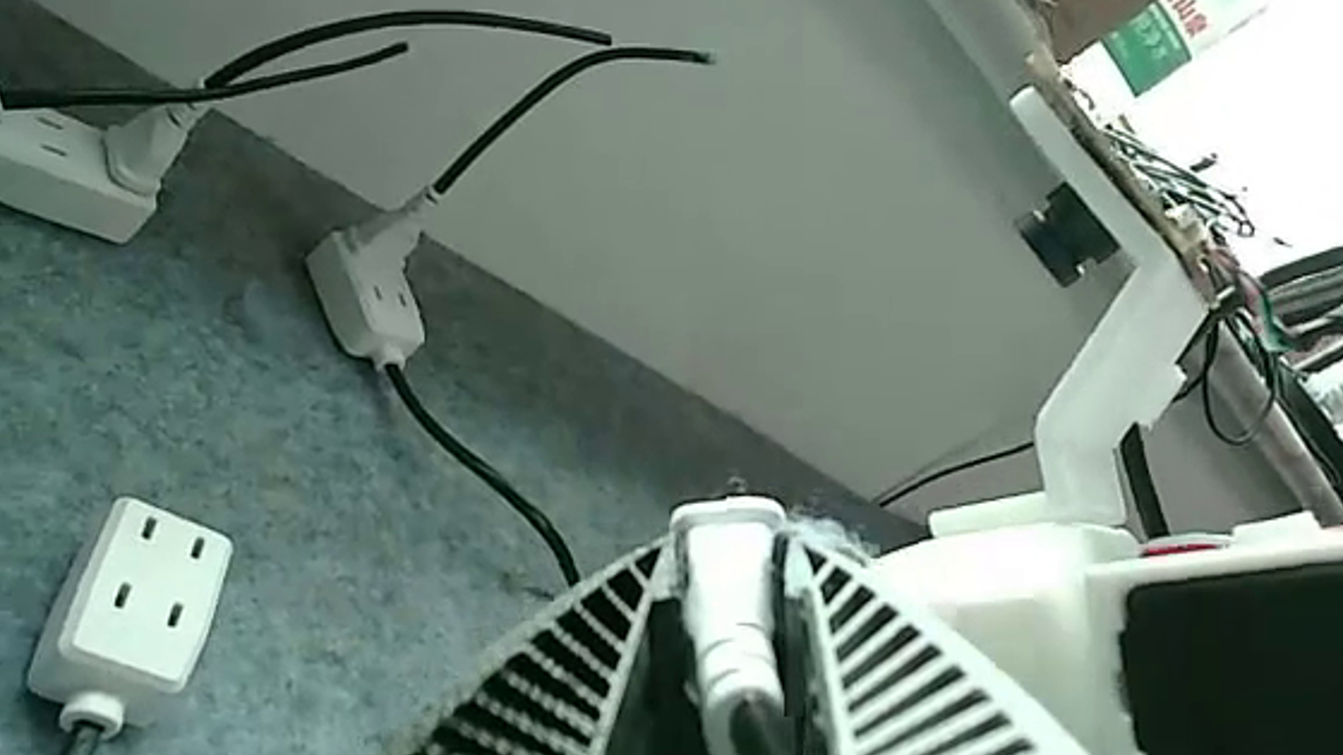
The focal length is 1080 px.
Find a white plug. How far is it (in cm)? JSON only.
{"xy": [133, 612], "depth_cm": 26.0}
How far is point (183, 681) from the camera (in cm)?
25.8
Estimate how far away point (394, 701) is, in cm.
33.7
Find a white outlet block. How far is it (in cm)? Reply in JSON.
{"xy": [53, 171], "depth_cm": 33.8}
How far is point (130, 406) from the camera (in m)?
0.33
